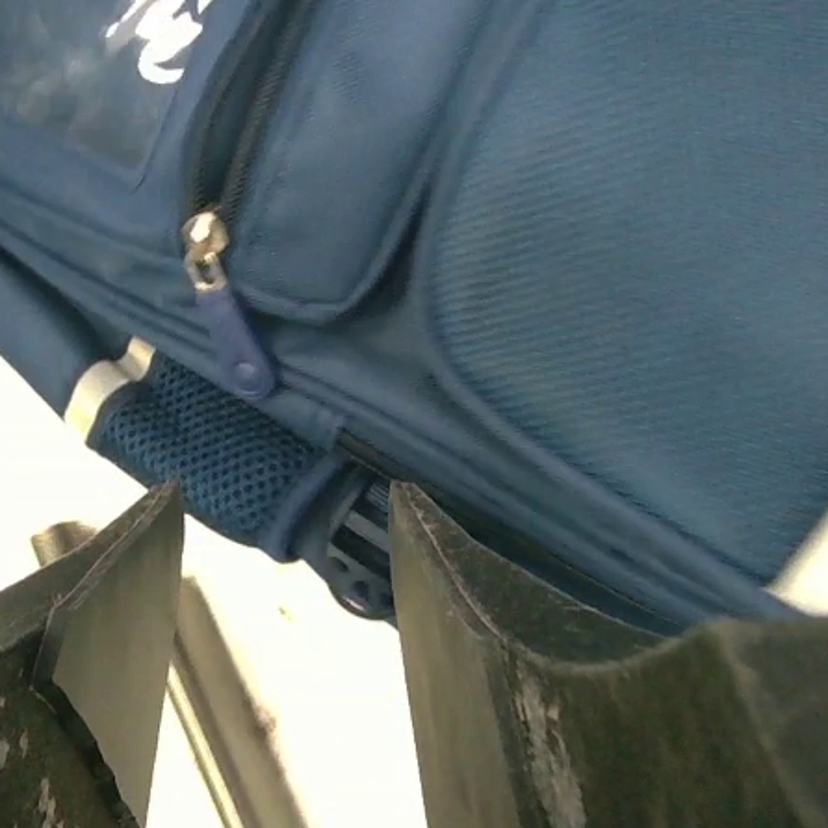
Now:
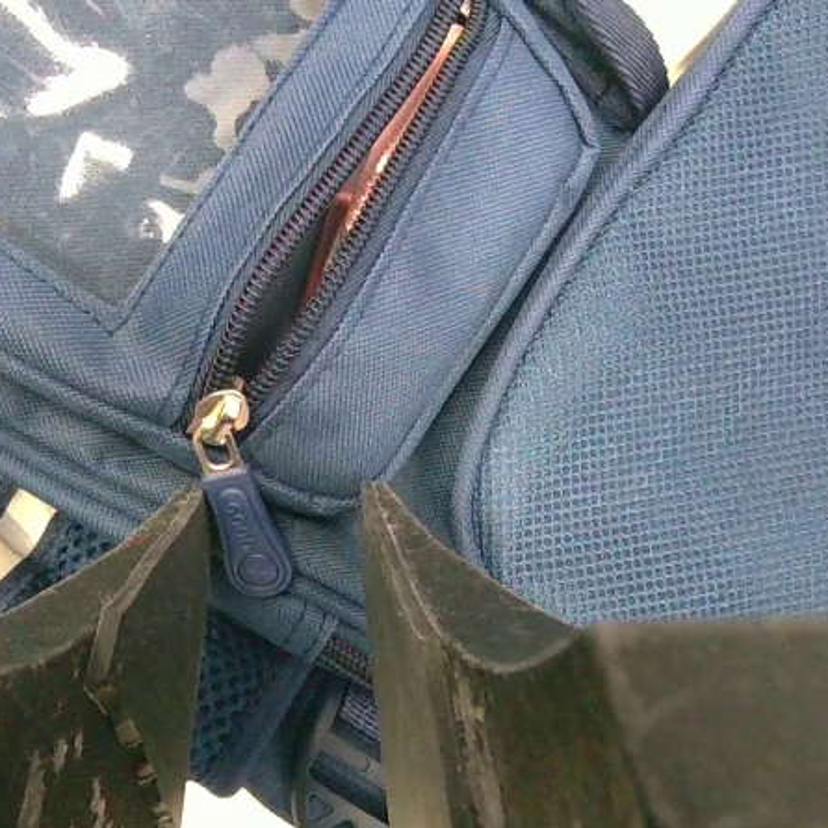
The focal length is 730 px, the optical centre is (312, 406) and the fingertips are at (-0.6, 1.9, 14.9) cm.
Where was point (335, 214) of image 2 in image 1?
[273, 51]
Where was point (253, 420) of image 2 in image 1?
[233, 239]
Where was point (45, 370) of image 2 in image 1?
[94, 227]
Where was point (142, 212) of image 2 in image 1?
[140, 93]
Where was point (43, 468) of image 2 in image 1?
[125, 309]
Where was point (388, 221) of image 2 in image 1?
[310, 45]
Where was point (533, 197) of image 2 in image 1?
out of view
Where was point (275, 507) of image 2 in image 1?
[262, 316]
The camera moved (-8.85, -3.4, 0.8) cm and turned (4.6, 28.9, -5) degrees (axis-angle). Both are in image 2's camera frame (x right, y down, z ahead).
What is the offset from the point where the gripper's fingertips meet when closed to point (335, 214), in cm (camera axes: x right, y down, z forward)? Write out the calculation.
Same point in image 1: (273, 51)
Lens distortion: small
Without the rotation = (273, 51) rotated by (-4.6, -28.9, 5) degrees = (-97, 52)
Disparity in x = -97 - 335 = -432 px
Pixels from centre = -97 - 312 = -409 px
Depth = (focal length * move right - pixels from centre * move ahead) / disparity = (730 * (-8.85) - (-409) * 0.8) / (-432) = (-6460.5 - (-327.2)) / (-432) = -6133.3 / (-432) = 14.2 cm
Right of the camera = (x - centre x) * depth / focal length = (335 - 312) * 14.2 / 730 = 0.4 cm
Down from the camera = (y - centre y) * depth / focal length = (214 - 406) * 14.2 / 730 = -3.7 cm
Offset = (right, down, depth) - fingertips = (0.4, -3.7, 14.2) - (-0.6, 1.9, 14.9) = (1.0, -5.6, -0.7) cm
Would the fingertips close on that exact spot? no
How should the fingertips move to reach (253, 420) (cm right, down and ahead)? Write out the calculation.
Same point in image 1: (233, 239)
Lens distortion: small
Without the rotation = (233, 239) rotated by (-4.6, -28.9, 5) degrees = (-177, 247)
Disparity in x = -177 - 253 = -430 px
Pixels from centre = -177 - 312 = -489 px
Depth = (focal length * move right - pixels from centre * move ahead) / disparity = (730 * (-8.85) - (-489) * 0.8) / (-430) = (-6460.5 - (-391.2)) / (-430) = -6069.3 / (-430) = 14.1 cm
Right of the camera = (x - centre x) * depth / focal length = (253 - 312) * 14.1 / 730 = -1.1 cm
Down from the camera = (y - centre y) * depth / focal length = (420 - 406) * 14.1 / 730 = 0.3 cm
Offset = (right, down, depth) - fingertips = (-1.1, 0.3, 14.1) - (-0.6, 1.9, 14.9) = (-0.5, -1.6, -0.8) cm
Would the fingertips close on that exact spot? maybe
